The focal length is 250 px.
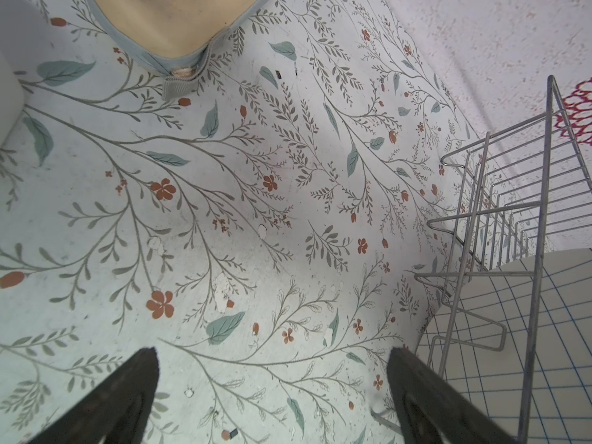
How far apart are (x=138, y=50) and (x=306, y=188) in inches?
6.36

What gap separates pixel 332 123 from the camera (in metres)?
0.275

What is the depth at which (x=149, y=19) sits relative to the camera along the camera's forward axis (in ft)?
0.466

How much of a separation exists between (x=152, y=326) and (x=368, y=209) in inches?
9.24

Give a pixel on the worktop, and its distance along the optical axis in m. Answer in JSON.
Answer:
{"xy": [208, 230], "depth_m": 0.187}

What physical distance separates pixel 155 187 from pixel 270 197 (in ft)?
0.301

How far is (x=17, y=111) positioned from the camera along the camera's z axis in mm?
128

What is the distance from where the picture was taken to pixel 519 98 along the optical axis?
1.542 ft

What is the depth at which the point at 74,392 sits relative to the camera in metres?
0.133

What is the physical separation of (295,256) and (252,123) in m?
0.119

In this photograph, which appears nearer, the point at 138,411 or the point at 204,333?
the point at 138,411

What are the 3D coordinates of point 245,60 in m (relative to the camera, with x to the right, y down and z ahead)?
(-0.048, -0.138, 0.222)

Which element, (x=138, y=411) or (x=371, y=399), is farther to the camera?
(x=371, y=399)

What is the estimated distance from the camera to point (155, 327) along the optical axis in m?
0.160

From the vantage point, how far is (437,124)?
1.351ft

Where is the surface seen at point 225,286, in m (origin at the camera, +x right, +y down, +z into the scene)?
(-0.056, 0.047, 0.190)

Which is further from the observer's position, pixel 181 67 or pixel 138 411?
pixel 181 67

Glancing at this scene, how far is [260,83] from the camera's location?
0.750 feet
